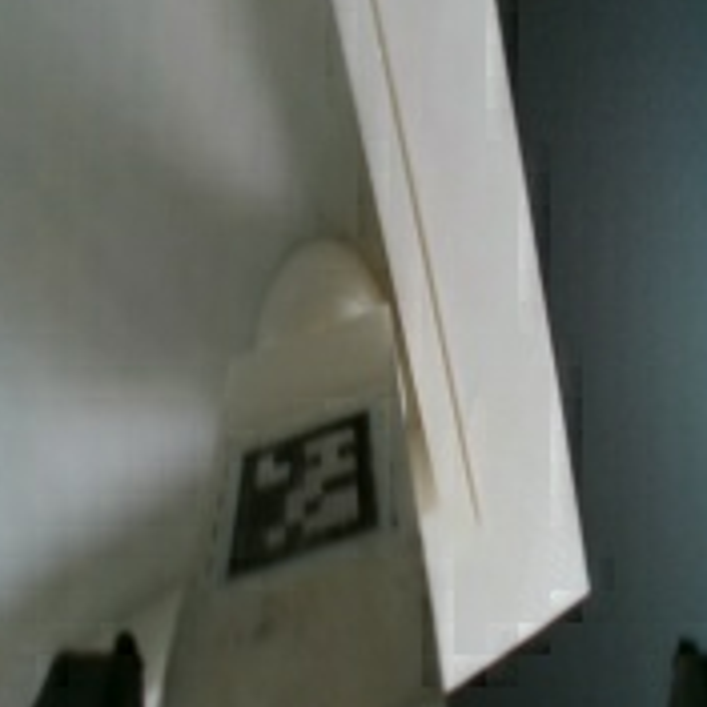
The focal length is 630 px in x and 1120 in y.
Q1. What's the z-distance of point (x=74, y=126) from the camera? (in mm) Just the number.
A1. 142

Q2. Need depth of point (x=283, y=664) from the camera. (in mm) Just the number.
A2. 76

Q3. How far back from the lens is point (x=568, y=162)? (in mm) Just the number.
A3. 153

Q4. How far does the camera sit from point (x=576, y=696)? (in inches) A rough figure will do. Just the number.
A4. 7

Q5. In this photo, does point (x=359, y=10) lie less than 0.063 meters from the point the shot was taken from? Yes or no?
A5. No

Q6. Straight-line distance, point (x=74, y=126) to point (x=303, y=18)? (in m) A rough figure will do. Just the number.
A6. 0.05

